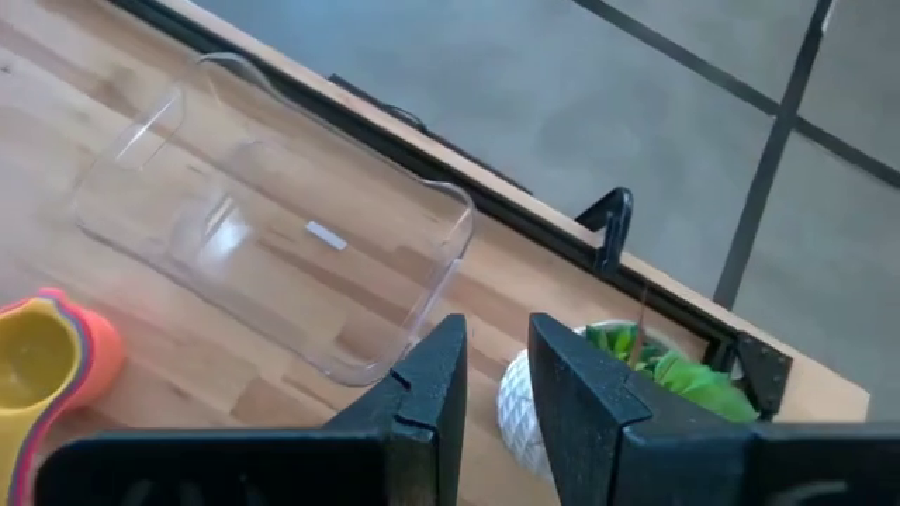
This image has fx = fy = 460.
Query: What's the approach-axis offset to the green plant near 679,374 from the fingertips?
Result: 14.8 centimeters.
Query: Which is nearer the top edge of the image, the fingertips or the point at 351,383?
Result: The fingertips.
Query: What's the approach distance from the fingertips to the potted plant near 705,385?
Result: 14.3 centimeters.
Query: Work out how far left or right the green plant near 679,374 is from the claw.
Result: Right: 12.9 centimeters.
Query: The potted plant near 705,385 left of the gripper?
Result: No.
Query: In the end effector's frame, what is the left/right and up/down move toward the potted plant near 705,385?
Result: Right: 14.4 centimeters, down: 12.1 centimeters.
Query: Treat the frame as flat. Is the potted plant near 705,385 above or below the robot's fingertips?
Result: Below.
